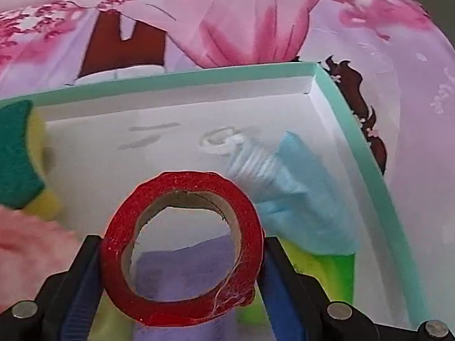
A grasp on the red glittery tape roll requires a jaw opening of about 5.3 centimetres.
